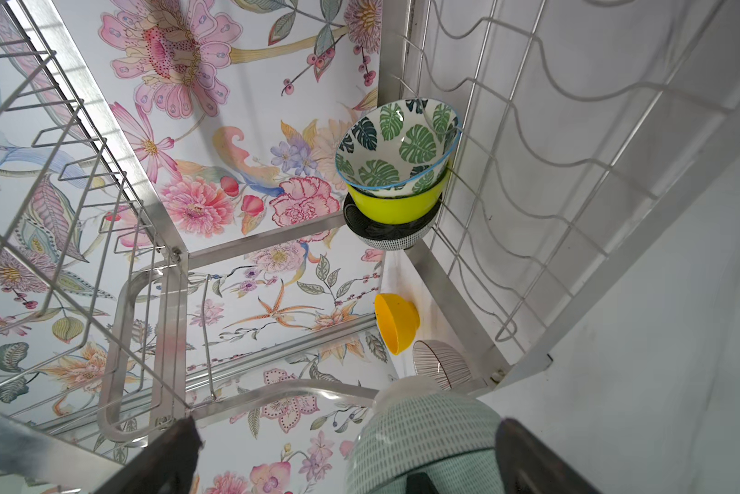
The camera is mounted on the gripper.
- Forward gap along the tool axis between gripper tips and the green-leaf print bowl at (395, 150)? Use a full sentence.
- The axial distance from the jaws to the green-leaf print bowl at (395, 150) is 30.5 cm.
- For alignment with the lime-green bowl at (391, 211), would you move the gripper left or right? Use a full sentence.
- To bring the tool in line with the lime-green bowl at (391, 211), nudge it right.
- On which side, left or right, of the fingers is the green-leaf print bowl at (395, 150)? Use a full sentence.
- Relative to my fingers, the green-leaf print bowl at (395, 150) is on my right.
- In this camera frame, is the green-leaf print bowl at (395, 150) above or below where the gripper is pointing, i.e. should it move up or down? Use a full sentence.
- For pointing at the green-leaf print bowl at (395, 150), the required shift in the wrist image is up.
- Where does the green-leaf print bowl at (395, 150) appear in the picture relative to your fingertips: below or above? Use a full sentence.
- In the picture, the green-leaf print bowl at (395, 150) is above the fingertips.
